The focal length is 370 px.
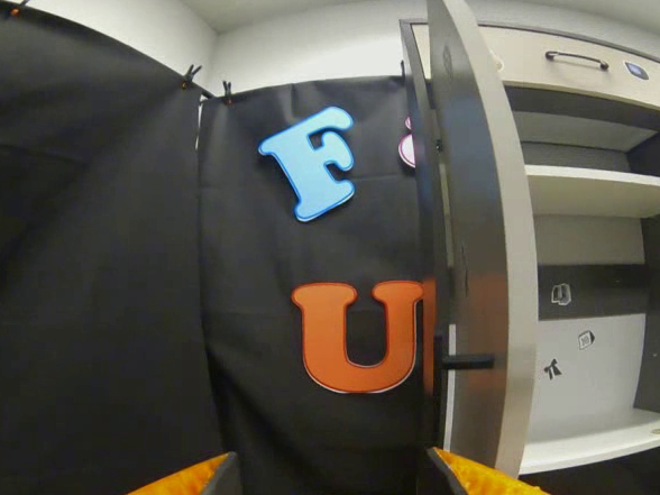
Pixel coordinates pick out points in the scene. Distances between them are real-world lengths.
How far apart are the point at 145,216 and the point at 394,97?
737 mm

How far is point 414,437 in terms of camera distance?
2.617 feet

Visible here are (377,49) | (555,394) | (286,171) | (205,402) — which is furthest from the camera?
(377,49)

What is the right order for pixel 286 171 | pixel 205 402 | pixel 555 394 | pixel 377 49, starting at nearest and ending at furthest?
pixel 555 394 → pixel 205 402 → pixel 286 171 → pixel 377 49

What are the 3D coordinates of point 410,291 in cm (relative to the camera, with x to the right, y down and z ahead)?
(19.5, 11.8, 85.1)

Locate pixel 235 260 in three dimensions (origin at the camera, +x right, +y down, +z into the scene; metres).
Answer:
(-0.245, 0.035, 0.907)

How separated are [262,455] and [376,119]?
111.0 cm

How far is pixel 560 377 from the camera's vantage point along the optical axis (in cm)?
58.5

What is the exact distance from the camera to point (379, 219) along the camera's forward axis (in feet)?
2.930

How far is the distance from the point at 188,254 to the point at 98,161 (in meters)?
0.341

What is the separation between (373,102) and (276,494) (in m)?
1.329

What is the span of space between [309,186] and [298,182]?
34 mm

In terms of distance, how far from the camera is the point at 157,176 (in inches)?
30.00

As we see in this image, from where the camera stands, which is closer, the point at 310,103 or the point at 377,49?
the point at 310,103

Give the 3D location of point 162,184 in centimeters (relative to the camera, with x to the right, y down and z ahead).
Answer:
(-39.0, -18.0, 77.2)

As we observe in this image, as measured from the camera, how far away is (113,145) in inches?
25.31

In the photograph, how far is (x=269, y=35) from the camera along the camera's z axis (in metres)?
1.495

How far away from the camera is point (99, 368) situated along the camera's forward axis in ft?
1.751

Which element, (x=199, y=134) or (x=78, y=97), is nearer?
(x=78, y=97)

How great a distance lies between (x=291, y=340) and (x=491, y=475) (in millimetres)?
811

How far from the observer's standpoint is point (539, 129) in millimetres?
554

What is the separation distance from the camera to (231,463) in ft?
0.415

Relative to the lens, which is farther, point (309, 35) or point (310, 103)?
point (309, 35)
